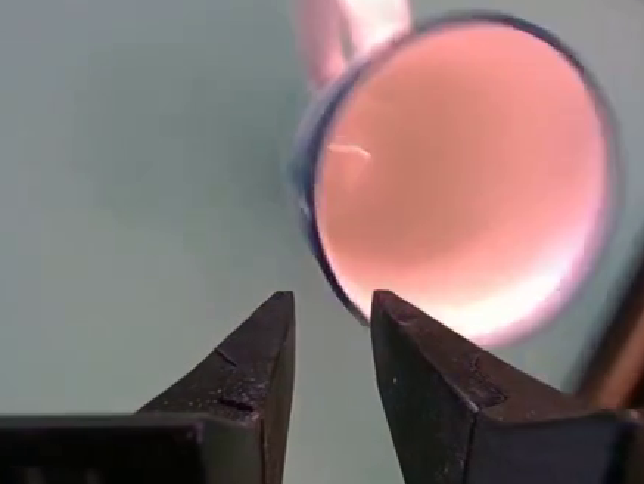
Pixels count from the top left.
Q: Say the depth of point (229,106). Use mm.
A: Somewhere near 202 mm.
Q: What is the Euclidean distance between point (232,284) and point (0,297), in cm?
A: My estimate is 10.1 cm.
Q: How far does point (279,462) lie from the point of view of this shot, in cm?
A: That's 7.6 cm.
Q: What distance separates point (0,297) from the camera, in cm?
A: Around 20.2 cm.
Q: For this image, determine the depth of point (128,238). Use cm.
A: Maybe 20.7 cm.
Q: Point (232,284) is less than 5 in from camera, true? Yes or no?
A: no
